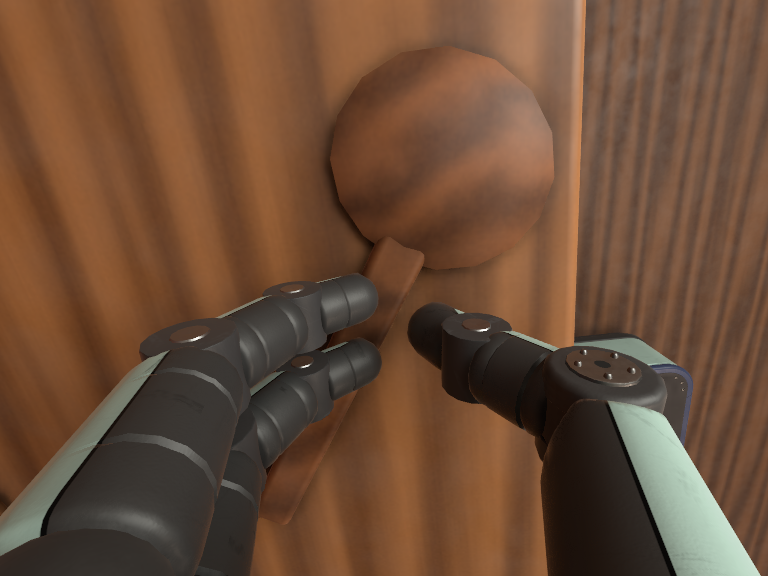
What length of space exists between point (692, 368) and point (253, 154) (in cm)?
152.6

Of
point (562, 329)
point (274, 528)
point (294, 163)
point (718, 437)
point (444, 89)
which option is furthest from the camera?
point (718, 437)

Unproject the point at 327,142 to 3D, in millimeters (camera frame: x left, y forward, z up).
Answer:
(25, 155, 65)

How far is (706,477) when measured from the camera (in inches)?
51.43

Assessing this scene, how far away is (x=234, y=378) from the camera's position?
0.084 metres

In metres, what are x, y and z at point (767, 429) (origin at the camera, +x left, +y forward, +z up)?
(-1.354, 1.232, -0.500)

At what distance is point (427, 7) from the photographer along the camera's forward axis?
0.453 feet

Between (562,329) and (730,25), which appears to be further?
(730,25)

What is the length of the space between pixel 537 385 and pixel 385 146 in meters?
0.105

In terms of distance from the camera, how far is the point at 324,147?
0.511ft

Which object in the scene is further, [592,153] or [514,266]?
[592,153]

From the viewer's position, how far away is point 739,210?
1.008 meters

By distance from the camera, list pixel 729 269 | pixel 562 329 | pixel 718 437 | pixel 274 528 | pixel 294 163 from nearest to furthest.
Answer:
pixel 294 163
pixel 562 329
pixel 274 528
pixel 729 269
pixel 718 437

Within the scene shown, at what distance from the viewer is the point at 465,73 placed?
0.136 metres

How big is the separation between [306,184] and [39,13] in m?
0.126

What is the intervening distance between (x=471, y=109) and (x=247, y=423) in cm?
13.7

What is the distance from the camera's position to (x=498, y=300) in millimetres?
175

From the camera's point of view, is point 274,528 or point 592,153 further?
point 592,153

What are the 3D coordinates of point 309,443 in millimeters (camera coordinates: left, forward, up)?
(42, 196, -87)

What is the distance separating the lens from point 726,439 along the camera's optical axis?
1.251 meters

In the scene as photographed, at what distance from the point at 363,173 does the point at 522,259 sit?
8.5cm

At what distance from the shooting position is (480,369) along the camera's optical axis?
109mm

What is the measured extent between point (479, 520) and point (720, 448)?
1.619 meters
